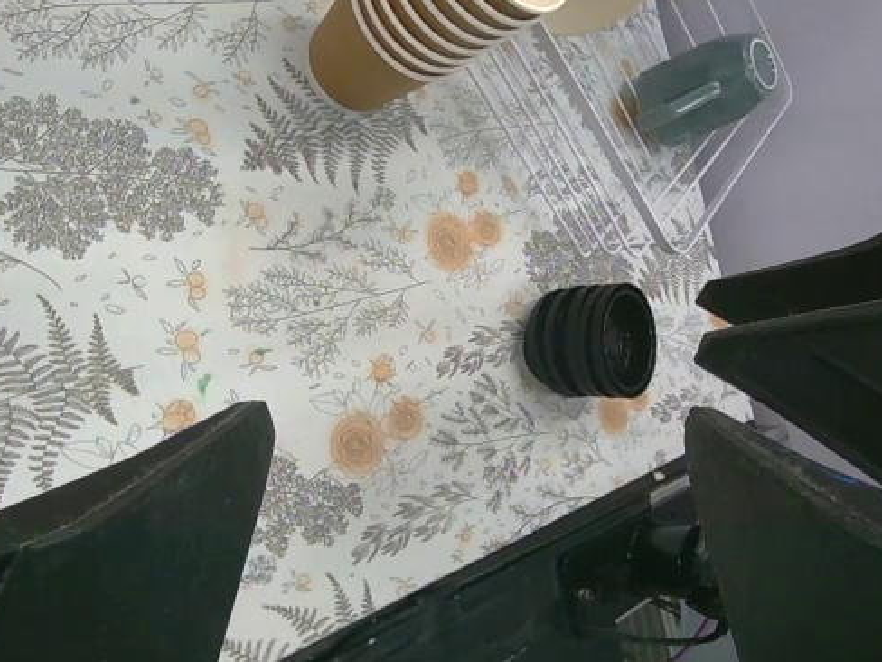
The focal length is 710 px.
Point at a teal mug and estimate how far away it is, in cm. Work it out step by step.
Pixel: (711, 85)
Edges: (637, 121), (774, 56)
Size in pixels = √((774 - 637)² + (121 - 56)²) = 152 px
Actual size ≈ 13.6 cm
Depth = focal length × actual size / size in pixels = 710 × 13.6 / 152 = 63.5 cm
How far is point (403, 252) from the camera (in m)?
0.518
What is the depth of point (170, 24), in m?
0.431
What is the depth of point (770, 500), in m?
0.105
